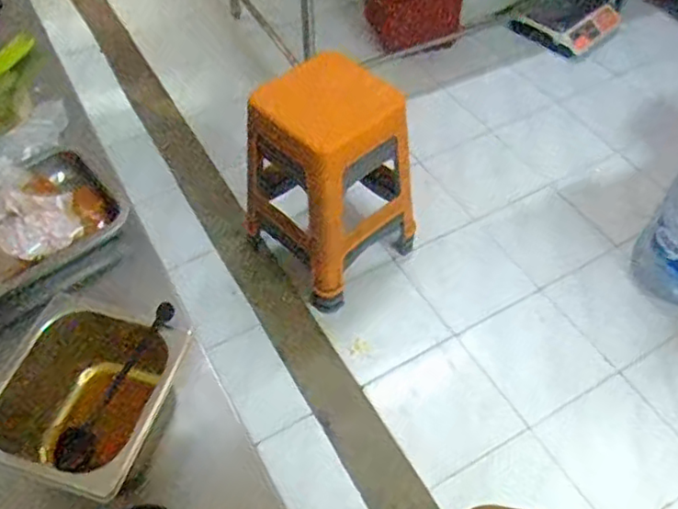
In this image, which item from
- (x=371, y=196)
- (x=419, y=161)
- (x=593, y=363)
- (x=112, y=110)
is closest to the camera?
(x=593, y=363)

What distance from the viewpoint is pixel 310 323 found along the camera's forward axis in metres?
1.726

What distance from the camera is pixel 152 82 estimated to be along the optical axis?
7.658 feet

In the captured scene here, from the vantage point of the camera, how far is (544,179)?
7.447 feet

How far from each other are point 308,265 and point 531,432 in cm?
73.4

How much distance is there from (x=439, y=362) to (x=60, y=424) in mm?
1187

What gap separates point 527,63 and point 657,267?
4.123 feet

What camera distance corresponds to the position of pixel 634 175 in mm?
2279

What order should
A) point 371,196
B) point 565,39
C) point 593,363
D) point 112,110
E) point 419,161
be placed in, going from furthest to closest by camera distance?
point 565,39
point 112,110
point 419,161
point 371,196
point 593,363

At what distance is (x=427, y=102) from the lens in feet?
7.087

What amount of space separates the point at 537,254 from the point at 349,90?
34.36 inches

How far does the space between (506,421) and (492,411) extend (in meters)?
0.042

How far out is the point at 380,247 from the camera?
1854mm

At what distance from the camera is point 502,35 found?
2604 mm

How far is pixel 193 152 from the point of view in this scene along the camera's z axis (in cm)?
241.8

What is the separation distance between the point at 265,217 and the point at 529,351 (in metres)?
0.823

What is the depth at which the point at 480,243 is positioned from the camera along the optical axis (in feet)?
6.460

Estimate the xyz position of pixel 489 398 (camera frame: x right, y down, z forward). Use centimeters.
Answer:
(39.6, 37.9, 164.5)

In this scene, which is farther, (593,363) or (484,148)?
(484,148)

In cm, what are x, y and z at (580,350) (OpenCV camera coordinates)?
(67.5, 26.9, 174.8)

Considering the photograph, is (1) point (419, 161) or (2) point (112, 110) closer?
(1) point (419, 161)

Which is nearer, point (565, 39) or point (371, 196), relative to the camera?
point (371, 196)

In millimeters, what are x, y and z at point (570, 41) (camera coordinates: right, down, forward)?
(964, -884, 2597)
